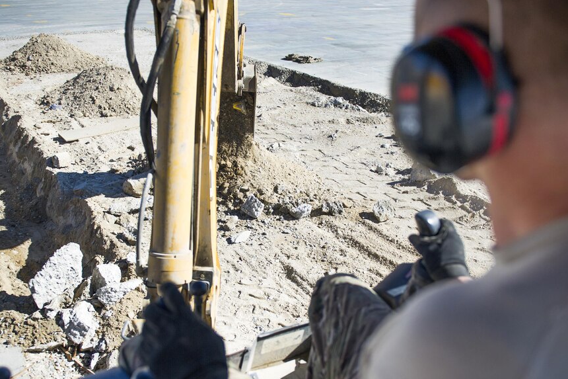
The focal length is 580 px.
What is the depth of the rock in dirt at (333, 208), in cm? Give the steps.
Endpoints: (321, 208), (343, 208)
True size ≈ 20.9 cm
Apparent size = 343 − 321 = 22 px
Distance = focal length × true size ÷ apparent size = 580 × 20.9 ÷ 22 = 551.0 cm
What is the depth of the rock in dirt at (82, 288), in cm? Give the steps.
Endpoints: (87, 277), (87, 299)
True size ≈ 16.0 cm
Apparent size = 299 − 277 = 22 px
Distance = focal length × true size ÷ apparent size = 580 × 16.0 ÷ 22 = 421.8 cm
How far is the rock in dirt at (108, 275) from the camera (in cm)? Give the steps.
Endpoints: (91, 277), (121, 277)
True size ≈ 21.4 cm
Apparent size = 121 − 91 = 30 px
Distance = focal length × true size ÷ apparent size = 580 × 21.4 ÷ 30 = 413.7 cm
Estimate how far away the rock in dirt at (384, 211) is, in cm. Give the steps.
Endpoints: (371, 211), (394, 211)
True size ≈ 21.0 cm
Apparent size = 394 − 371 = 23 px
Distance = focal length × true size ÷ apparent size = 580 × 21.0 ÷ 23 = 529.6 cm
